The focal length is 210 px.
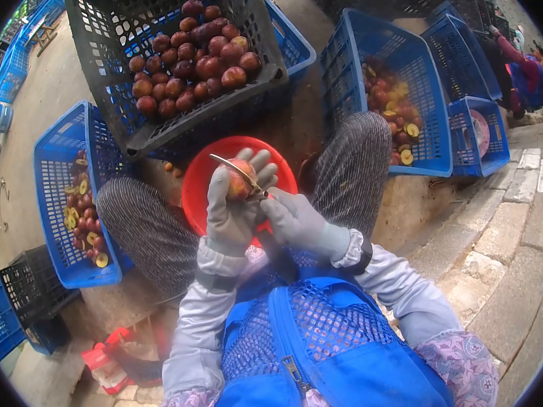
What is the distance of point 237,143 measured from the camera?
0.48 metres

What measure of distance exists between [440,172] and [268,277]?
57.9cm

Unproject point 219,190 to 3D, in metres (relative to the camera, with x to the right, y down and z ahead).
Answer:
(-0.058, -0.015, 0.230)

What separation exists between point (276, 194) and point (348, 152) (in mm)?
148

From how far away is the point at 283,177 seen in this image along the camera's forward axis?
51.0cm

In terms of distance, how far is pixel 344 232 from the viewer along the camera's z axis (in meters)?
0.29

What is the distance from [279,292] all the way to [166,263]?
0.23 meters

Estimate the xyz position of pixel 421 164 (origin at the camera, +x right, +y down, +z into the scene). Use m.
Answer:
(0.552, -0.143, 0.606)

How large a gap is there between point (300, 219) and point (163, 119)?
0.45m

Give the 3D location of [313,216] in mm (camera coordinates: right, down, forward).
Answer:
(56, 17, 276)

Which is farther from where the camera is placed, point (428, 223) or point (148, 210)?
point (428, 223)

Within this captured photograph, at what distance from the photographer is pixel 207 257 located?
25.8 cm

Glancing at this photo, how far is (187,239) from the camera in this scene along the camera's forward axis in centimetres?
36.2

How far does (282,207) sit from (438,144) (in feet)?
2.25

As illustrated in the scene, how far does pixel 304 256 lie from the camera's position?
36.6 cm

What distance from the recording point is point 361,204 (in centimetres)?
33.3

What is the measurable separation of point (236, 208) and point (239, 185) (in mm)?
54

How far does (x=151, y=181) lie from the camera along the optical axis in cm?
73.4

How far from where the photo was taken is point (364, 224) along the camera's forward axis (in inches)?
13.59
